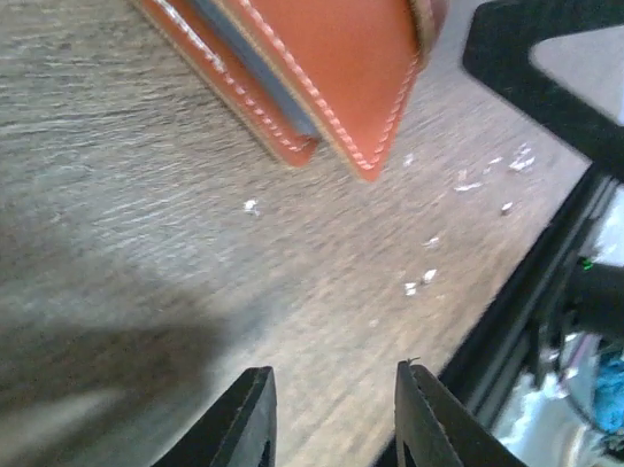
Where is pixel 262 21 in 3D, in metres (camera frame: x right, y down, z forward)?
(-0.008, -0.034, 0.072)

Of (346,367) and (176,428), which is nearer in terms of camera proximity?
(176,428)

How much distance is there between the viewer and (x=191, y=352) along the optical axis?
3.70 inches

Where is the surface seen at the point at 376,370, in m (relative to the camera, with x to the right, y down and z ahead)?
(0.022, 0.047, 0.155)

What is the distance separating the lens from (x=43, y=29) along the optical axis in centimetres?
6.5

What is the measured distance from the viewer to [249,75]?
0.292 ft

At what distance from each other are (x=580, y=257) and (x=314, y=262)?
34.4cm

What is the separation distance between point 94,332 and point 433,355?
150mm

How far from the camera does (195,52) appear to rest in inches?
3.20

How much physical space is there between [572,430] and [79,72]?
0.699m

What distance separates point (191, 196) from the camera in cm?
8.8

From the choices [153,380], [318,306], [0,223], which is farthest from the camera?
[318,306]

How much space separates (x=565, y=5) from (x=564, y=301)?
311 millimetres

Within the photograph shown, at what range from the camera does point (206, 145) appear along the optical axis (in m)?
0.089

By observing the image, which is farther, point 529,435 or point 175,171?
point 529,435

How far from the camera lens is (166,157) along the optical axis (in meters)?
0.083

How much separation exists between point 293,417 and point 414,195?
0.083 meters

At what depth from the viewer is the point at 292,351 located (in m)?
0.119

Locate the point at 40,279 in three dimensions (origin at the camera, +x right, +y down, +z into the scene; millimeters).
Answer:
(-41, 7, 70)

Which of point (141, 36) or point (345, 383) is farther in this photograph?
point (345, 383)

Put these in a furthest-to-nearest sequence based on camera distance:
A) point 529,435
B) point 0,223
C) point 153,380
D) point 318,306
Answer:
point 529,435 → point 318,306 → point 153,380 → point 0,223

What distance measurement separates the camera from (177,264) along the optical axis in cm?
8.8

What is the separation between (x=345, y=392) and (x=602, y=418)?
0.811 meters
